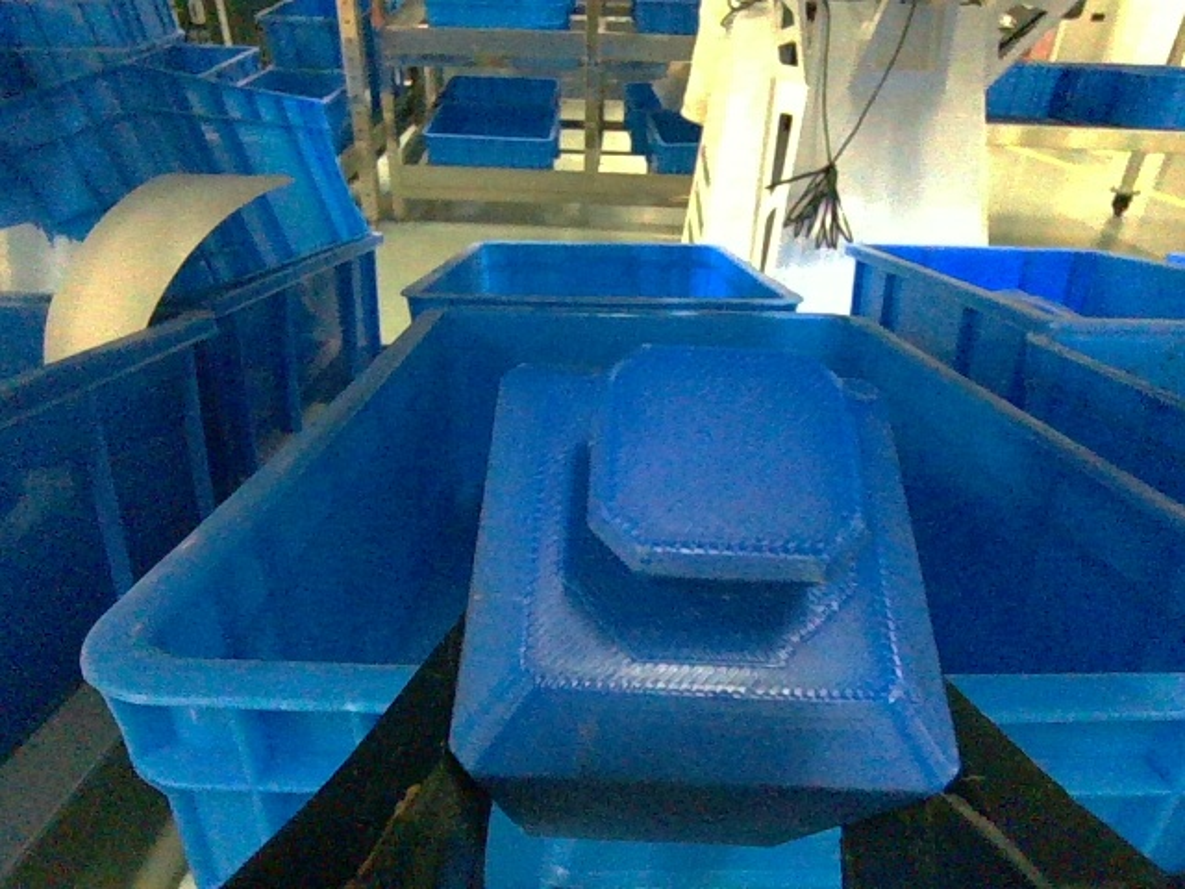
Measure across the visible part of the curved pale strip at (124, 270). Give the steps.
True size ≈ 16.6 cm
Edge pixels: (44, 351), (221, 174)
Size in the image = √((221 − 44)² + (351 − 174)²) = 250 px
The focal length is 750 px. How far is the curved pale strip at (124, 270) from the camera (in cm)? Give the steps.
Depth = focal length × true size / size in the image = 750 × 16.6 / 250 = 49.8 cm
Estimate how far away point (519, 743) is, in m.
0.064
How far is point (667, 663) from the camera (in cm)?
6.2
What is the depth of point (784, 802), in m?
0.068
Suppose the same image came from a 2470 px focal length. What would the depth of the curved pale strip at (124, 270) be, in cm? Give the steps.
Depth = focal length × true size / size in the image = 2470 × 16.6 / 250 = 164.0 cm
